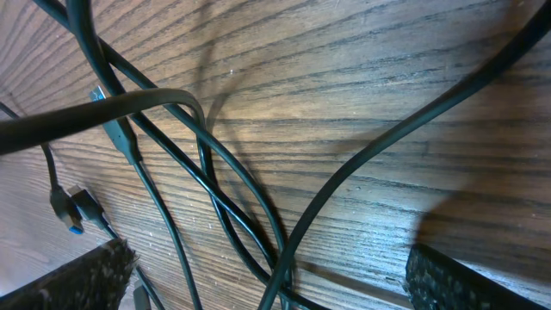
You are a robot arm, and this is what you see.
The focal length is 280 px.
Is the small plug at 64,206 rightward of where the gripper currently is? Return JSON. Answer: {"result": false}
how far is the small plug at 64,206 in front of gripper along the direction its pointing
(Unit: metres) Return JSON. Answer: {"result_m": 0.107}
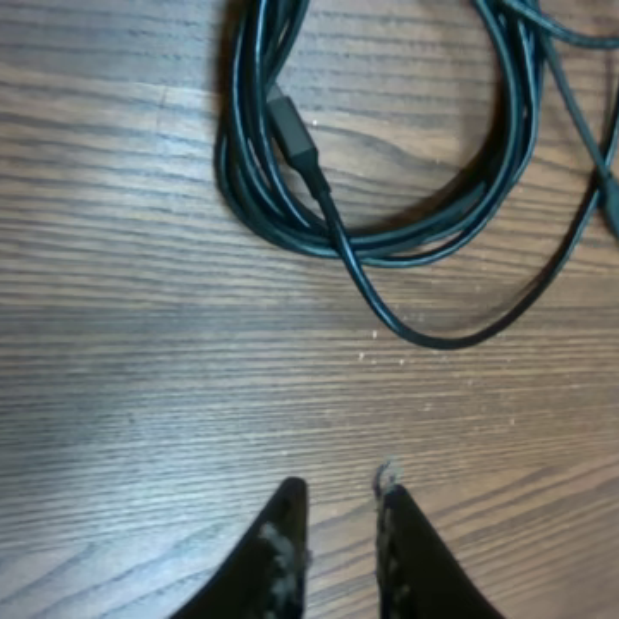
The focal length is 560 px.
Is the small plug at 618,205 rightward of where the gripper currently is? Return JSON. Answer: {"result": true}
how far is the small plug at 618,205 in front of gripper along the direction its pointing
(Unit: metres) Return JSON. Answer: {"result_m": 0.189}
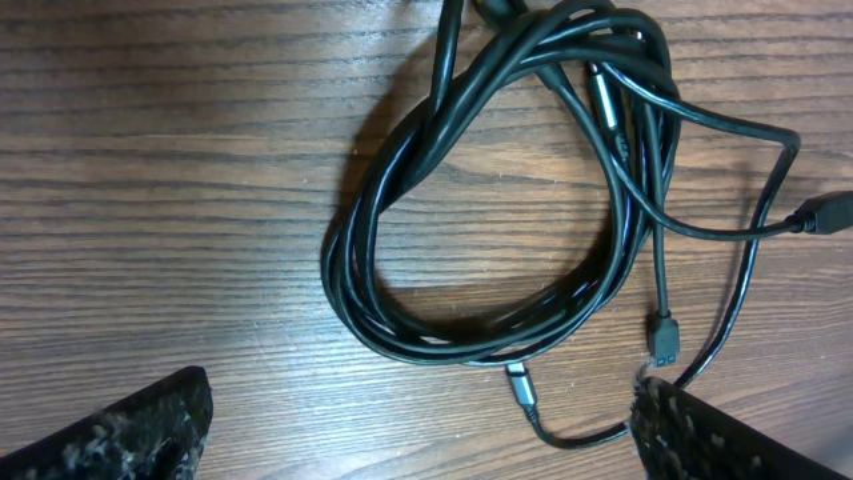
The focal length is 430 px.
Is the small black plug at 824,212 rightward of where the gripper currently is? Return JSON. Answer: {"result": true}
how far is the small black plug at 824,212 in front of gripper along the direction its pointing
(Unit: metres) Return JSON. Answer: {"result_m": 0.102}
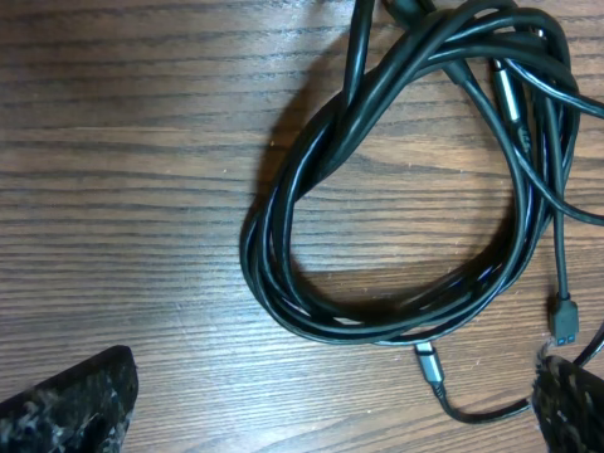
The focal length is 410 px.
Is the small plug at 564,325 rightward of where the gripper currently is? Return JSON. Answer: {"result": true}
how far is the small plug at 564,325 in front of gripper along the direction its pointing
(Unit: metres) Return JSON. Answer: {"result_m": 0.108}
